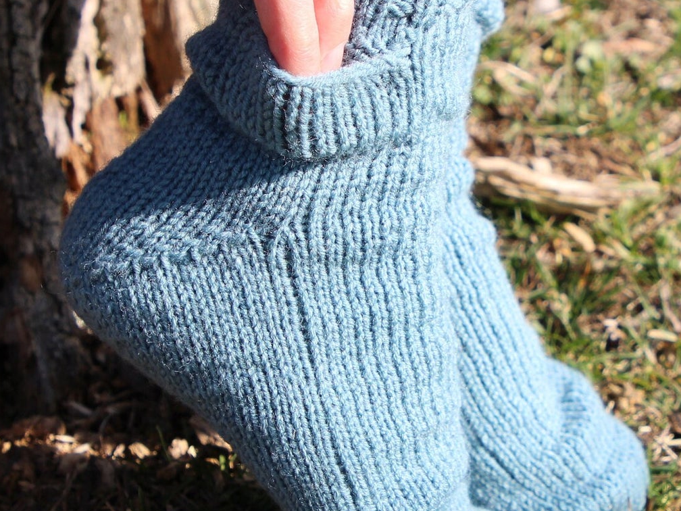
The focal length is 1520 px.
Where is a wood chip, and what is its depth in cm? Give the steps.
Location: (555, 187)
Edge pixels: (477, 176), (657, 195)
Size in pixels = √((657 − 477)² + (195 − 176)²) = 181 px
Physical size ≈ 8.7 cm
Distance = focal length × physical size / size in pixels = 1520 × 8.7 / 181 = 73.1 cm
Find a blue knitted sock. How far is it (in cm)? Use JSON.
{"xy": [323, 301], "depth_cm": 50.6}
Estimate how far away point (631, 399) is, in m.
0.65
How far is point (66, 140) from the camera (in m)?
0.62
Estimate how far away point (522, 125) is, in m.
0.78
